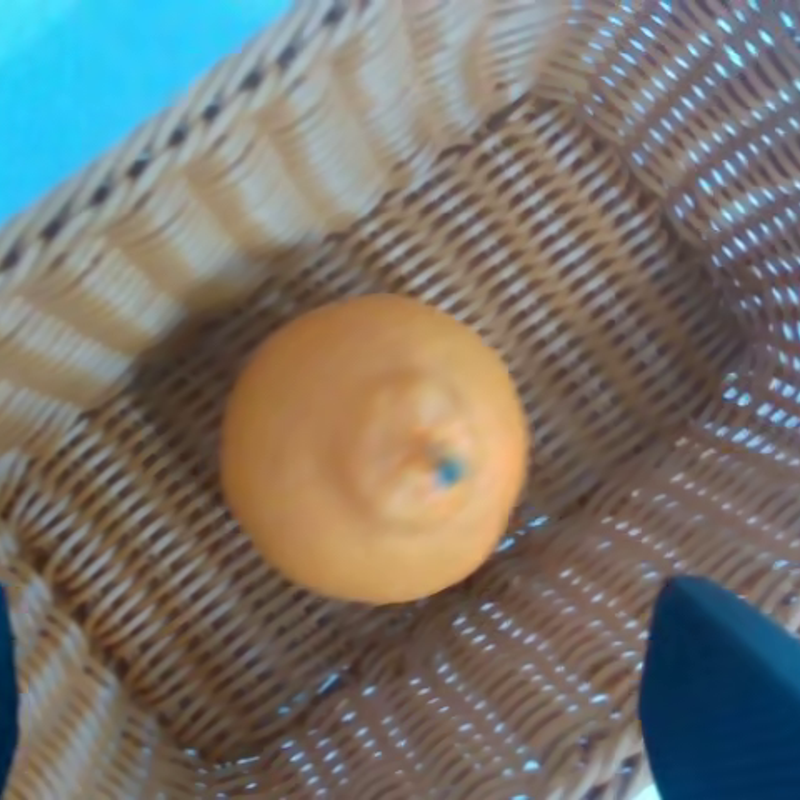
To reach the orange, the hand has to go right.
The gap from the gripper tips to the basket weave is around 0.234 m.
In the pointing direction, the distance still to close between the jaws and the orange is 0.114 m.
